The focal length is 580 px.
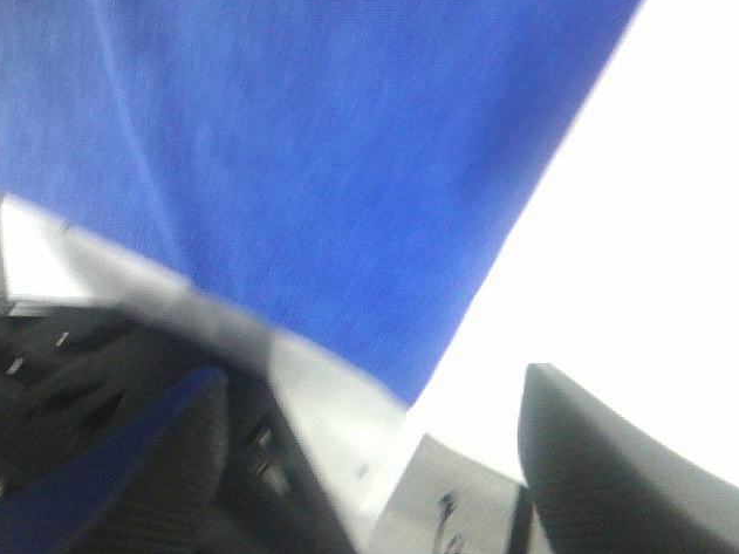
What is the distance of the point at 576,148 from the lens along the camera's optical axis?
6.67 inches

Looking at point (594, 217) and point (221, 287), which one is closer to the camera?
point (594, 217)

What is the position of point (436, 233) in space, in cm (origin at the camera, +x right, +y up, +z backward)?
(2.3, 1.5, -20.0)

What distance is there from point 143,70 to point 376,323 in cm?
12.5

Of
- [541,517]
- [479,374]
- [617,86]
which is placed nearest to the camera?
[541,517]

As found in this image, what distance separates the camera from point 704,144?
15.8 centimetres

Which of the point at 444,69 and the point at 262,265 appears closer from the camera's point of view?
the point at 444,69

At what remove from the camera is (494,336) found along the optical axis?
219 millimetres

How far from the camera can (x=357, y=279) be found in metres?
0.22

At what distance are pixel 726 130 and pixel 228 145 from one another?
0.510 feet

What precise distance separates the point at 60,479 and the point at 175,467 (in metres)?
0.02

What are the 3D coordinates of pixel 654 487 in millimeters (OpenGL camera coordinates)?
(36, -27, -76)

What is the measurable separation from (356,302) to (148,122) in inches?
4.08

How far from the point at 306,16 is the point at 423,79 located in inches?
1.58

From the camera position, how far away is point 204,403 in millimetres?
107

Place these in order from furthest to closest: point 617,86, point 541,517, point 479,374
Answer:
point 479,374, point 617,86, point 541,517

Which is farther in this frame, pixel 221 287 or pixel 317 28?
pixel 221 287

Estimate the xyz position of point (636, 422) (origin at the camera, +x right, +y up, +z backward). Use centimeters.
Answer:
(9.8, -5.3, -21.9)

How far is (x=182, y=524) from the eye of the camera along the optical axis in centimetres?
9.9

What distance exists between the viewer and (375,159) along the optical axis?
193mm

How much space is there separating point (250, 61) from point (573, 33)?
0.10m

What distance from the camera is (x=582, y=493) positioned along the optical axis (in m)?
0.09

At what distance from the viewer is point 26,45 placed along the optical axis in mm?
218
